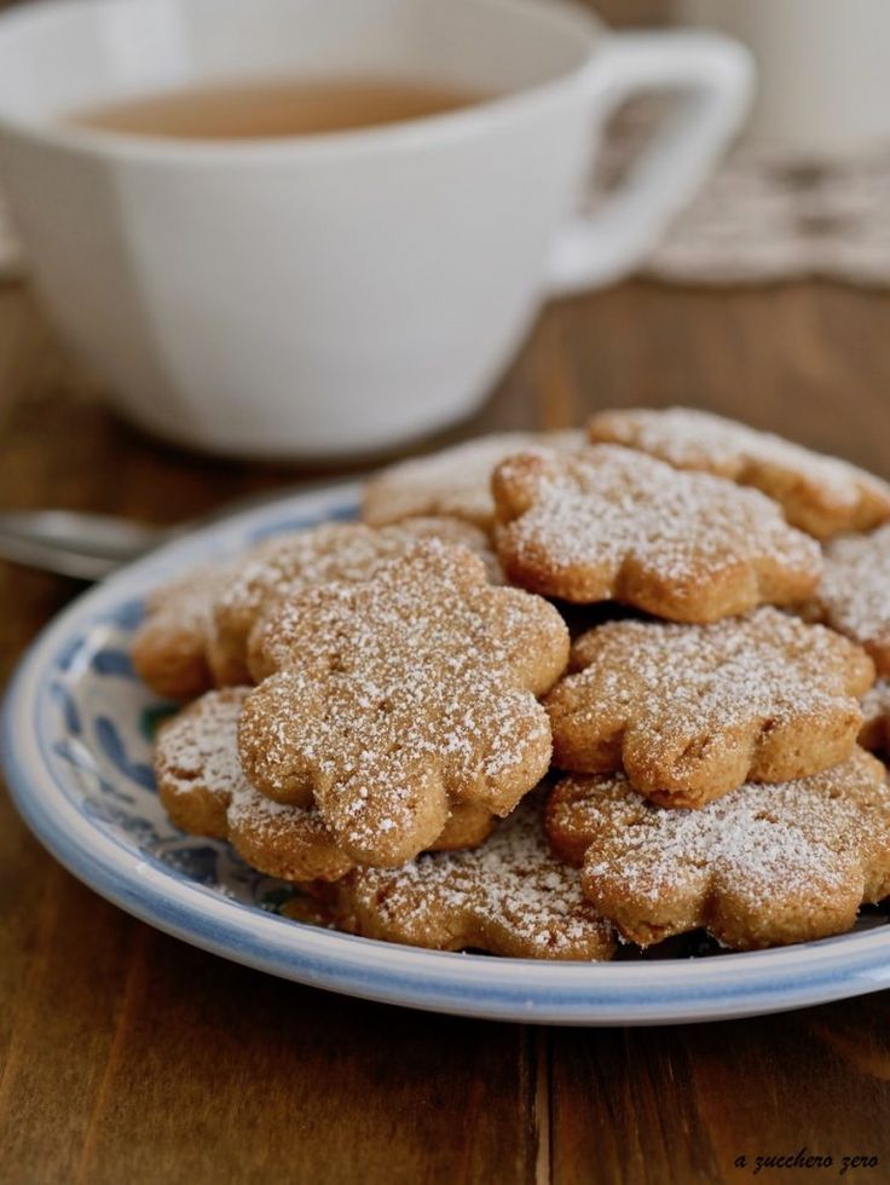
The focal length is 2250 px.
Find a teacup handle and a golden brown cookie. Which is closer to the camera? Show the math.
Teacup handle: at (668, 149), depth ≈ 47.1 cm
Golden brown cookie: at (247, 810), depth ≈ 29.3 cm
Comparison: 29.3 < 47.1
Answer: golden brown cookie
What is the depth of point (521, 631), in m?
0.292
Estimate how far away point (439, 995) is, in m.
0.264
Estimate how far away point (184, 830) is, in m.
0.305
